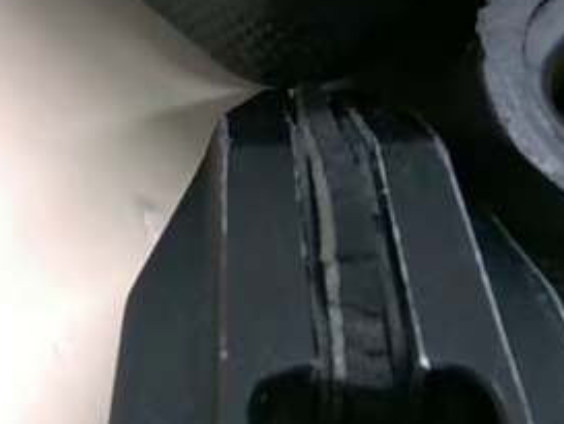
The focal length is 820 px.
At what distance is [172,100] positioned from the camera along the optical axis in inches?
4.01

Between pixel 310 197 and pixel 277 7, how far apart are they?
0.076 ft

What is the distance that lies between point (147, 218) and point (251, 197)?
0.033m

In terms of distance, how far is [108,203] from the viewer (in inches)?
3.75

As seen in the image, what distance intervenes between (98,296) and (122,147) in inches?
0.74

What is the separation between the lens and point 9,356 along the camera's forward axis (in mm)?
87

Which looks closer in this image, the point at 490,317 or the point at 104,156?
the point at 490,317

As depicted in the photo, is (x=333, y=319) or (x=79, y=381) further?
(x=79, y=381)

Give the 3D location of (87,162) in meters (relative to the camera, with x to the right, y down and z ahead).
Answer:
(-0.023, -0.006, 0.097)

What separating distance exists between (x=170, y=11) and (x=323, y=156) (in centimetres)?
4.2

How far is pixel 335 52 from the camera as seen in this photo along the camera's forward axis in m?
0.086

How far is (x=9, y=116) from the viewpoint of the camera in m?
0.099

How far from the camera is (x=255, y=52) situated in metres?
0.090

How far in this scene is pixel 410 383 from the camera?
5.5 centimetres

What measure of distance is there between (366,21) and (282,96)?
0.011 m

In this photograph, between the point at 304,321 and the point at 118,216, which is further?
the point at 118,216

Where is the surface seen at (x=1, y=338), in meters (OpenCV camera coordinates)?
(-0.030, 0.013, 0.088)

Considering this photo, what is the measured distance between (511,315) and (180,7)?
0.056 metres

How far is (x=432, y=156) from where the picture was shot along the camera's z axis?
6.8cm

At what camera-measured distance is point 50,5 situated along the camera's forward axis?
10.6 cm

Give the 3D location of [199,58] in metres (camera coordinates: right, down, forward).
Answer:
(-0.011, -0.020, 0.105)
